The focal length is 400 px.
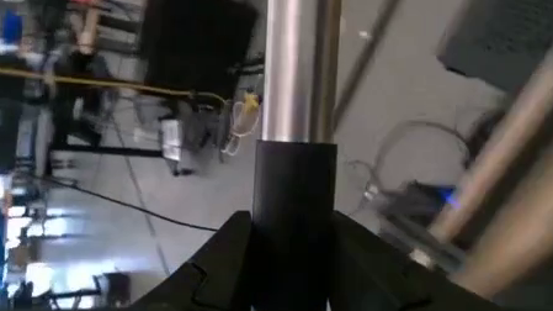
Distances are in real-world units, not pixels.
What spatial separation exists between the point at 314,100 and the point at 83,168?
200.91 inches

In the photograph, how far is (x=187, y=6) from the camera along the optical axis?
6.575ft

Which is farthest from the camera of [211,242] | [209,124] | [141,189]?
[141,189]

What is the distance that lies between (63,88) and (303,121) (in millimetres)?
2174

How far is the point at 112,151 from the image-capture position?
2652mm

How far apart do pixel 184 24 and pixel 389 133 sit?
1180mm

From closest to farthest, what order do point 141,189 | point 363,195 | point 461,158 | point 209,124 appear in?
point 461,158 → point 363,195 → point 209,124 → point 141,189

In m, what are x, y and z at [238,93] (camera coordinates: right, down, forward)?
(-0.221, -0.355, 2.279)

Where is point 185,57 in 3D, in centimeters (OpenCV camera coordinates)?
(-47.5, -50.8, 205.2)

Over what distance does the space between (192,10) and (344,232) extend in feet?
6.964

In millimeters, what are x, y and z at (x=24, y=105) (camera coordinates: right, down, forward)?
(-1258, -249, 1906)

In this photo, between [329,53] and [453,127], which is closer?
[329,53]

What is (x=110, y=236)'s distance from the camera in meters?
3.975

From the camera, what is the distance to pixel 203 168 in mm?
2556

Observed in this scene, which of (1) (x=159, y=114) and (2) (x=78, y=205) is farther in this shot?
(2) (x=78, y=205)

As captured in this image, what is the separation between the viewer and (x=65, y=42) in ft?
6.937

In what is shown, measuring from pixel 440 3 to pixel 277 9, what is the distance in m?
1.478

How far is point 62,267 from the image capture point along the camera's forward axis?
4844 mm

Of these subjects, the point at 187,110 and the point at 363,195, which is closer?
the point at 363,195

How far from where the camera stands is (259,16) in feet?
7.122

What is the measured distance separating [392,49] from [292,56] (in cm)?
154.0

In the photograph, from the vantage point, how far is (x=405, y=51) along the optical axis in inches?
58.19

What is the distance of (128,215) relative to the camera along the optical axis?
3603 millimetres
